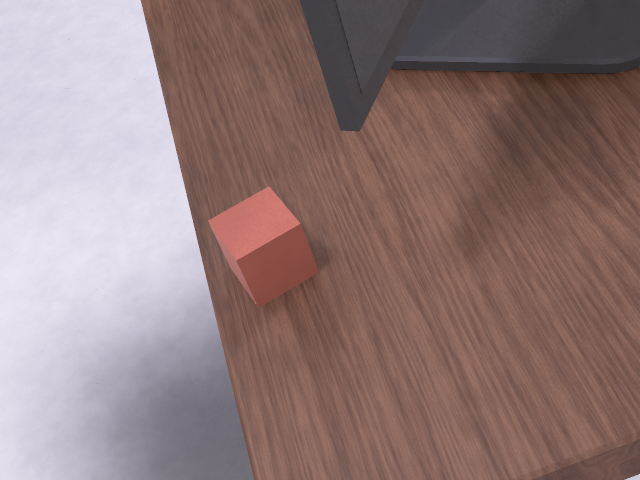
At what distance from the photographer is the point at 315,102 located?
1.862 feet

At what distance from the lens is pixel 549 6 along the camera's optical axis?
1.826 feet

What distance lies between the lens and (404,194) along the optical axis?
0.49 m

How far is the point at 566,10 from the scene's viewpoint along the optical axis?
55.0cm

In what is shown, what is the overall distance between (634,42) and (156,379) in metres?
1.24

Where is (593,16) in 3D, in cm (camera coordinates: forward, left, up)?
(53.9, -15.3, 12.5)

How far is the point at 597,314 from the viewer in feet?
1.35

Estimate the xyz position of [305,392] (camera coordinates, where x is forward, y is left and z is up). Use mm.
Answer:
(424, 6, -67)

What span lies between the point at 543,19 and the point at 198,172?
0.21 meters

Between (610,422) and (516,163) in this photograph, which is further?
(516,163)

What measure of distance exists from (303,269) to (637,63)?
21.1 centimetres

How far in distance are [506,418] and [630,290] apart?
0.270 ft

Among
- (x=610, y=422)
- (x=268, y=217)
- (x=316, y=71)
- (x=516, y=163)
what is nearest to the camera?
(x=610, y=422)

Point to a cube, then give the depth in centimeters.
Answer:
(264,246), 44.5 centimeters

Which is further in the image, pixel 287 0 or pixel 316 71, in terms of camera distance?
pixel 287 0

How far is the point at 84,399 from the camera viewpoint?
1.63m

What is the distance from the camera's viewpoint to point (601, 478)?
383 millimetres

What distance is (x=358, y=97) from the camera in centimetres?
36.1
